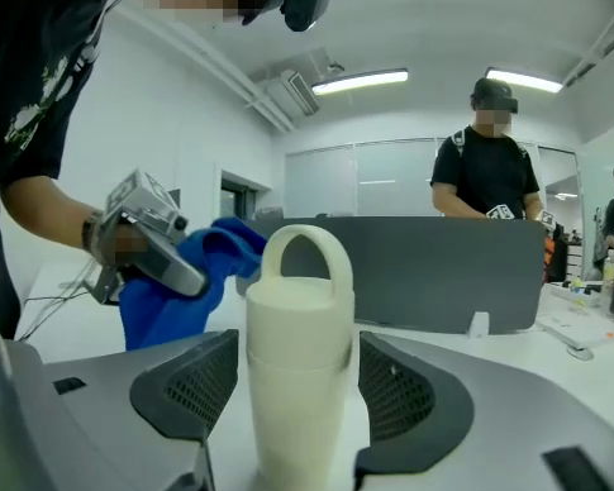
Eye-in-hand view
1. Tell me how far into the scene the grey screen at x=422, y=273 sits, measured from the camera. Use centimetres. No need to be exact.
That's 37 centimetres.
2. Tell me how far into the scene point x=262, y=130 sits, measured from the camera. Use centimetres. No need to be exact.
That's 256 centimetres.
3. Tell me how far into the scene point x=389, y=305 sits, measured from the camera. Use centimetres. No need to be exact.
That's 40 centimetres.
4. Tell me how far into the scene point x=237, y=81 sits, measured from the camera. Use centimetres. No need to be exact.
That's 164 centimetres.
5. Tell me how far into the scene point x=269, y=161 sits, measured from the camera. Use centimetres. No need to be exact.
That's 274 centimetres.
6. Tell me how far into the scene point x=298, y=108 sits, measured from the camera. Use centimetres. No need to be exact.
That's 237 centimetres.
